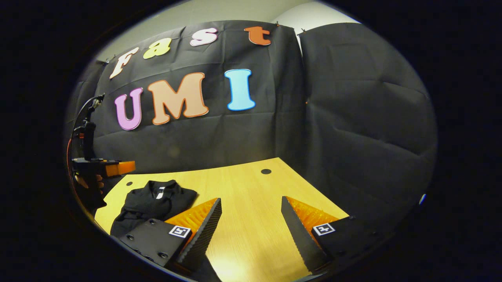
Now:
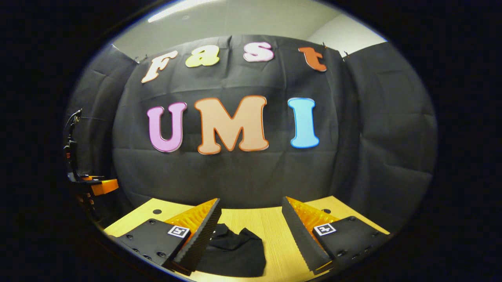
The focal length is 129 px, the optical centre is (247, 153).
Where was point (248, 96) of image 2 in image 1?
[189, 74]
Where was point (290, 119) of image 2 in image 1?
[227, 87]
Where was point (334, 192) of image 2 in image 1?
[281, 152]
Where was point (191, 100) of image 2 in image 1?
[146, 84]
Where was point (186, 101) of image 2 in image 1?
[143, 86]
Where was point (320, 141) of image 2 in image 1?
[256, 104]
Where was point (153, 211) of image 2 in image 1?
[127, 184]
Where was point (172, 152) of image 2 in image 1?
[135, 129]
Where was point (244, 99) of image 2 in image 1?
[186, 76]
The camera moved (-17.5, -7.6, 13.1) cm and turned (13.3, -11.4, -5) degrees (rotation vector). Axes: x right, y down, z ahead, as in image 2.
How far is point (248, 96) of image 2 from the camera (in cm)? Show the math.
In image 1: (189, 74)
Lens distortion: too large to triangulate
Depth by eye ≈ 59.4 cm
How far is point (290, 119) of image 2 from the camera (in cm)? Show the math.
In image 1: (227, 87)
Lens distortion: too large to triangulate
Depth by eye ≈ 62.5 cm
